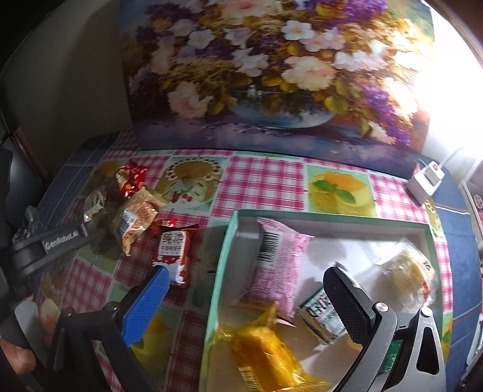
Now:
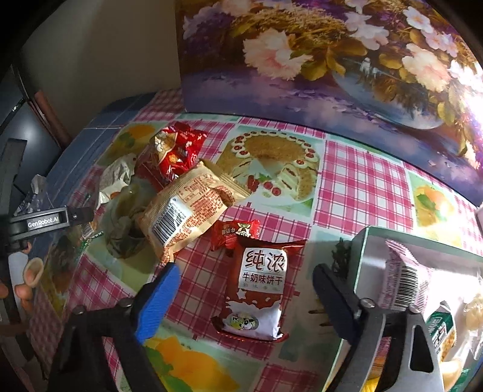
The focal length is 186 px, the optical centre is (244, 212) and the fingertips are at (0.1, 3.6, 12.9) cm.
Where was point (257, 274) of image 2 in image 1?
[168, 245]
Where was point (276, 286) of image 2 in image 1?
[177, 251]
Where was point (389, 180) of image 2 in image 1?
[282, 175]
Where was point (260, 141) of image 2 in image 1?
[184, 166]
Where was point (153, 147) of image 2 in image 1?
[116, 180]
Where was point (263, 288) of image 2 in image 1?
[171, 253]
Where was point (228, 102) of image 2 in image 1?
[165, 140]
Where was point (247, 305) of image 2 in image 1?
[162, 263]
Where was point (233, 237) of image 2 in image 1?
[158, 228]
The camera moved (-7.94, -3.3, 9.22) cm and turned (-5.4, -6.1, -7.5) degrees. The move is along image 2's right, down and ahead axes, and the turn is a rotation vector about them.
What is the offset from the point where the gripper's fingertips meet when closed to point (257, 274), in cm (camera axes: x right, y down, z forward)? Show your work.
Match in image 1: (168, 245)
Lens distortion: too large to triangulate
Depth ~ 12.2 cm
Right of the camera ~ 0.9 cm
Down from the camera ~ 4.3 cm
Offset = (right, down, depth) - fingertips = (0.9, 4.3, 12.2) - (0.1, 3.6, 12.9) = (0.8, 0.7, -0.7) cm
Between the fingers? yes
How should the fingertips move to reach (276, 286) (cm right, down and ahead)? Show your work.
Match in image 1: (177, 251)
Lens distortion: too large to triangulate
Depth ~ 11.7 cm
Right of the camera ~ 2.2 cm
Down from the camera ~ 5.0 cm
Offset = (right, down, depth) - fingertips = (2.2, 5.0, 11.7) - (0.1, 3.6, 12.9) = (2.1, 1.4, -1.2) cm
Between the fingers? maybe
